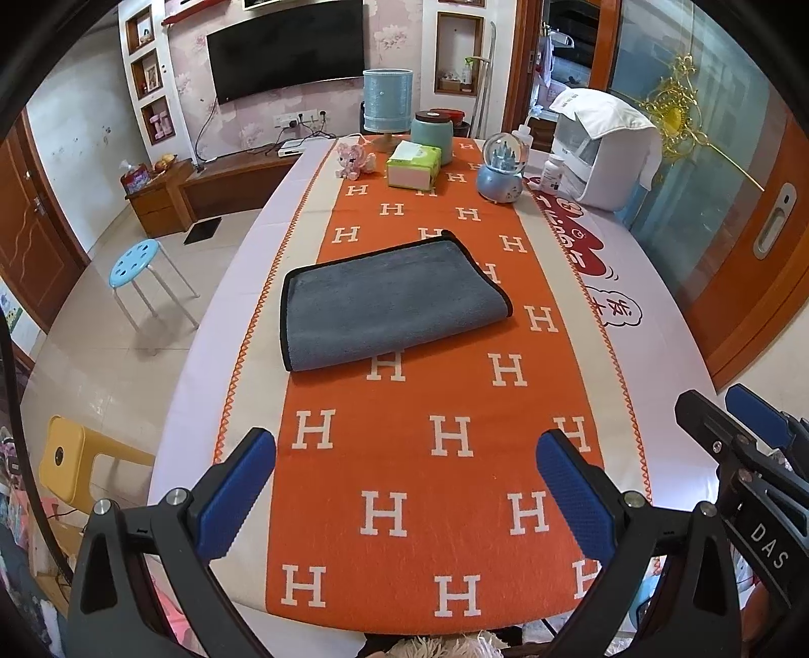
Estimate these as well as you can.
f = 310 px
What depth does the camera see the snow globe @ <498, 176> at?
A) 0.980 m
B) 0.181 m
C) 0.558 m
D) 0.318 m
C)
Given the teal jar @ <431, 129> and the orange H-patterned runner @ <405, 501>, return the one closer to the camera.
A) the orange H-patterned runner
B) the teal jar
A)
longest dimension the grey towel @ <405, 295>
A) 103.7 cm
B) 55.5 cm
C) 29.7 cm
C)
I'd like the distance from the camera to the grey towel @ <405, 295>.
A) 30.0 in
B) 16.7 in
B)
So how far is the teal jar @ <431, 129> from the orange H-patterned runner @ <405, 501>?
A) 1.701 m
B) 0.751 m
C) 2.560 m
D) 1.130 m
B)
